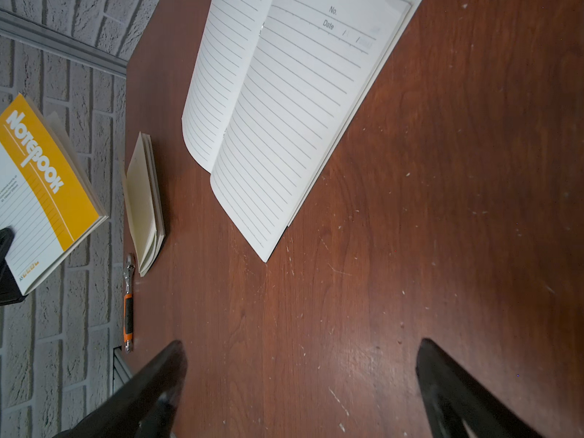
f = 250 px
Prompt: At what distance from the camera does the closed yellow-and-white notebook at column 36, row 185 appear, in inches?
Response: 12.4 inches

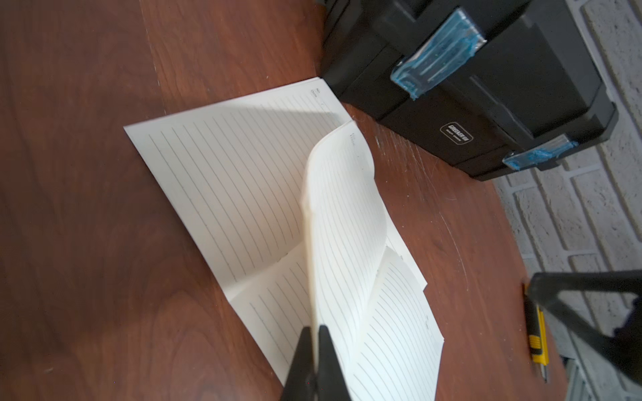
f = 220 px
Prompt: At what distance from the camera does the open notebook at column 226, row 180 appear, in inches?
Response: 7.1 inches

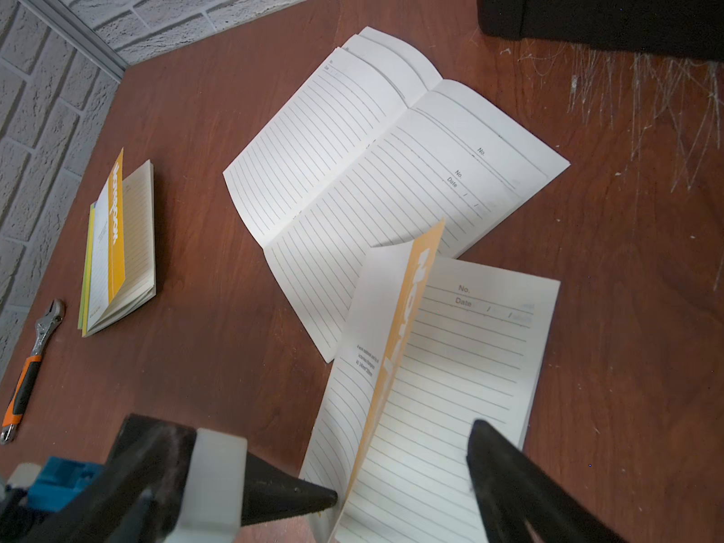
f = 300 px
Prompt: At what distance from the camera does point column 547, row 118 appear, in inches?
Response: 10.3 inches

